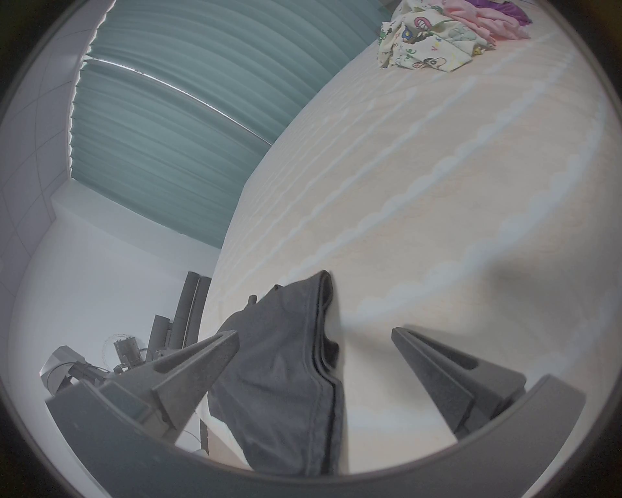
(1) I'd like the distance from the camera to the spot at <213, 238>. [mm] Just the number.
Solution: 2167
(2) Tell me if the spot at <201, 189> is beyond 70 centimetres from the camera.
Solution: yes
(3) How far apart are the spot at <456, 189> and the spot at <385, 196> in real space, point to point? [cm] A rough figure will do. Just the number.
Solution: 6
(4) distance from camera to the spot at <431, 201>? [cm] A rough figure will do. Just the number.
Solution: 11
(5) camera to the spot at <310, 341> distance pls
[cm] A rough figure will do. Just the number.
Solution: 12
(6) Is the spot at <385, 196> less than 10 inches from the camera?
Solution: yes
